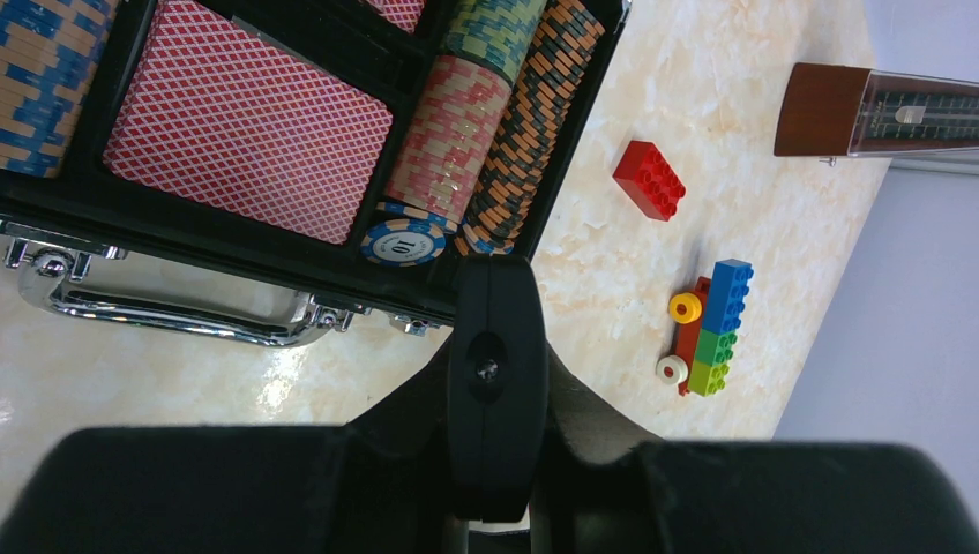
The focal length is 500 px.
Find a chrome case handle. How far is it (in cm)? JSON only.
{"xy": [52, 270], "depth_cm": 15.3}
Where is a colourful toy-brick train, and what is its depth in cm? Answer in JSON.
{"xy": [708, 306], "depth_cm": 45.2}
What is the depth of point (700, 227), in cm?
46.7
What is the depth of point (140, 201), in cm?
16.3
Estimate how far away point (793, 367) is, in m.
0.778
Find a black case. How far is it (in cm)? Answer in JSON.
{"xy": [87, 204], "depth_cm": 14.8}
